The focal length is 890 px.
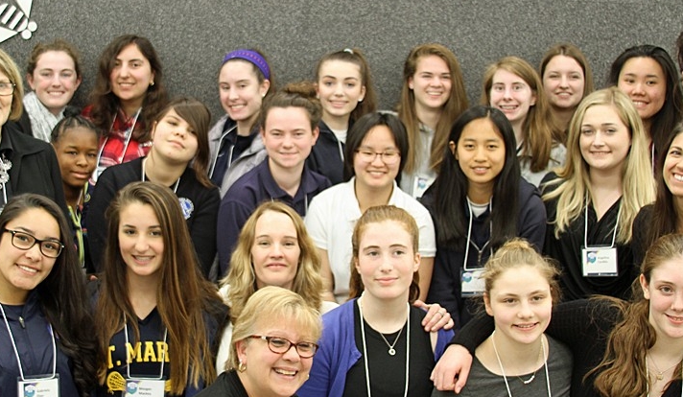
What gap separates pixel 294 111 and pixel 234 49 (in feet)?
3.62

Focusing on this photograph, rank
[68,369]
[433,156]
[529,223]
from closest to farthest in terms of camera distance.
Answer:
[68,369]
[529,223]
[433,156]

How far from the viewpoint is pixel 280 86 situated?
3.99 metres

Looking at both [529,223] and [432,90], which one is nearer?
[529,223]

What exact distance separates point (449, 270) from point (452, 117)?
33.4 inches

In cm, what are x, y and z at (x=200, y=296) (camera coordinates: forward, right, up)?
(249, -40, -28)

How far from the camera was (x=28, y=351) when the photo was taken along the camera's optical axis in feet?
7.37

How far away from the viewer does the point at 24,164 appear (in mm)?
2635

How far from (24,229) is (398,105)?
1.83m

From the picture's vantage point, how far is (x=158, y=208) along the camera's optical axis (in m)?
2.44

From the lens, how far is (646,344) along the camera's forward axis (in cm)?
235

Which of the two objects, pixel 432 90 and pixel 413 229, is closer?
pixel 413 229

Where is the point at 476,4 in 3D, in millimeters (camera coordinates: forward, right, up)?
(3922, 589, 850)

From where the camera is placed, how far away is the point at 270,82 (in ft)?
12.2

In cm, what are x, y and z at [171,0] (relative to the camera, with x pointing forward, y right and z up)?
(399, -77, 89)

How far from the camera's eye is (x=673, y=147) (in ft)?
8.39

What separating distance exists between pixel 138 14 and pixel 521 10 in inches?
67.0

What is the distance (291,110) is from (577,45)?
1.54 metres

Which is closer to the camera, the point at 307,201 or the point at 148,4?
the point at 307,201

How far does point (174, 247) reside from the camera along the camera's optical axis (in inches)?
96.0

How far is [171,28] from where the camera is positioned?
4.00 meters

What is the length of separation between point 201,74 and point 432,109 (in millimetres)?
1110

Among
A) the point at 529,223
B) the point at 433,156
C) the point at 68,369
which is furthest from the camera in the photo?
the point at 433,156
